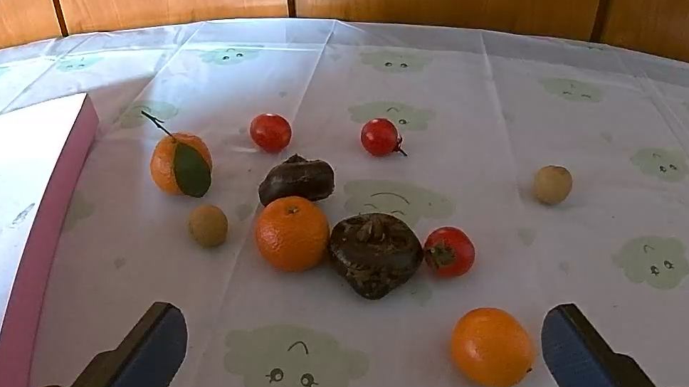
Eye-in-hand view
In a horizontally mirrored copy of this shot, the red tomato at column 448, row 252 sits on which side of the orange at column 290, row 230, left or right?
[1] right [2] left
2
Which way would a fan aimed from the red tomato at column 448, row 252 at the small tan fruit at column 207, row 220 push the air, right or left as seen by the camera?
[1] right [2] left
2
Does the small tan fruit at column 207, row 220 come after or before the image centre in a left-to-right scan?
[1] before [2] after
1
